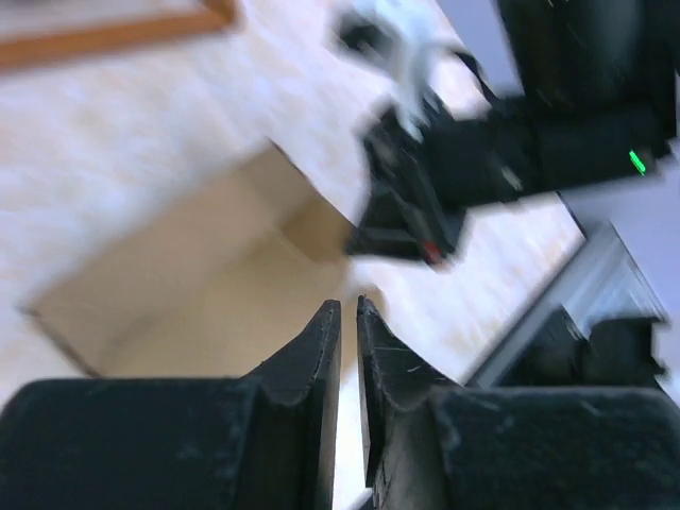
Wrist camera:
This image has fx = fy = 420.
<question>Which way should I jog the tool to line it up with the cardboard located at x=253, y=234, left or right?</question>
<answer>Left.</answer>
<question>Along the gripper's forward direction, how far do the fingertips have left to the cardboard?</question>
<answer>10.1 cm.</answer>
